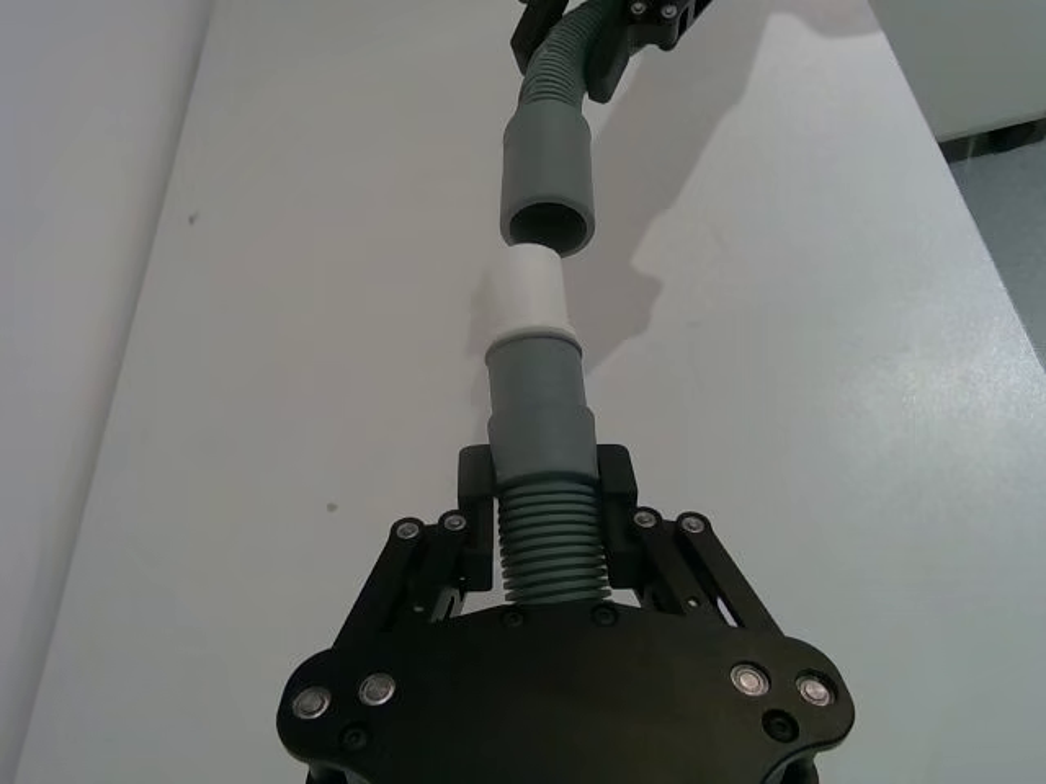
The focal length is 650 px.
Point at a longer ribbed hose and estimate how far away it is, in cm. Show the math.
Location: (549, 518)
Endpoints: (502, 545), (598, 537)
Span in the image = √((598 − 502)² + (545 − 537)²) = 96 px
Actual span ≈ 2.1 cm
Depth = focal length × actual span / span in the image = 650 × 2.1 / 96 = 14.2 cm
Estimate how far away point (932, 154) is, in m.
0.303
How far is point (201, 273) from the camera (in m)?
0.370
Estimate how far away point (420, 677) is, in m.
0.100
